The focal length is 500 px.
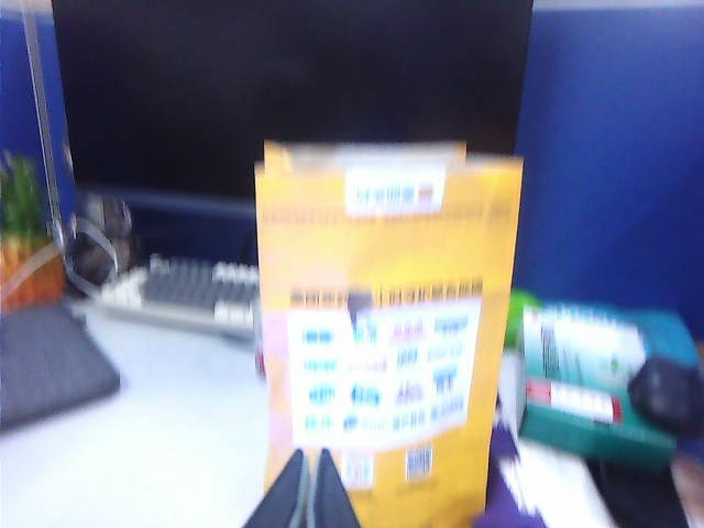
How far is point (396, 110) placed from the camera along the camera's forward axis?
1.910 ft

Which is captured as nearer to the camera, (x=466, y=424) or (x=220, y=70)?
(x=466, y=424)

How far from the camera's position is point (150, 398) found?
21.68 inches

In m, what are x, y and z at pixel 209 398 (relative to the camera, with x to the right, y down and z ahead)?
(-0.164, 0.151, 0.555)

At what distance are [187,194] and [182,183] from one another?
1.6cm

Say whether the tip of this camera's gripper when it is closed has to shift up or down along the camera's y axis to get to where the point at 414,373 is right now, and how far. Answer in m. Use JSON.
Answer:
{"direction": "down", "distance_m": 0.030}

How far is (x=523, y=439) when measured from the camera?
40.1cm

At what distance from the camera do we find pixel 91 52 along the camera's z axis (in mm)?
675

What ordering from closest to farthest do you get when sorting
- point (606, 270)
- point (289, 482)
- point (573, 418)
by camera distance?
point (289, 482) → point (573, 418) → point (606, 270)

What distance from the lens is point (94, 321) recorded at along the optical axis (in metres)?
0.737

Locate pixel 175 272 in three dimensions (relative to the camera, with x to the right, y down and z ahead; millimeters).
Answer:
(-294, 16, 806)

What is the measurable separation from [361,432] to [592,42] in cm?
56.1

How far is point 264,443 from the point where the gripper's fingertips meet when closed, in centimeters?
42.0

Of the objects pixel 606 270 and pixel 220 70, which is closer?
pixel 220 70

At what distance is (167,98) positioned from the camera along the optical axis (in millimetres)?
661

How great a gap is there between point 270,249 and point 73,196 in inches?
32.80

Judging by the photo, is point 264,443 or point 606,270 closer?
point 264,443

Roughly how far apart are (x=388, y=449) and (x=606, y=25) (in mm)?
570

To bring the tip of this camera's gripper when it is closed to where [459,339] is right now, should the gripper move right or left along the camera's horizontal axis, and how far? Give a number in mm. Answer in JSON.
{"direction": "right", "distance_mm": 70}

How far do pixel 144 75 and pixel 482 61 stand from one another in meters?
0.432

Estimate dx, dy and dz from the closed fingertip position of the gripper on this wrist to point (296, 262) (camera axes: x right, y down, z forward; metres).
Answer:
(-0.024, -0.037, 0.172)

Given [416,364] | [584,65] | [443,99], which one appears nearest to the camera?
[416,364]

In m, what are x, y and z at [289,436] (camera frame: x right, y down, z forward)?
(-0.042, 0.106, 0.305)

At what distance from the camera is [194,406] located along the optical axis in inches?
21.24

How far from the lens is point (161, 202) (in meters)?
0.712

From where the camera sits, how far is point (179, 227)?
85.1 cm

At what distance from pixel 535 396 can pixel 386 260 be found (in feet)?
0.662
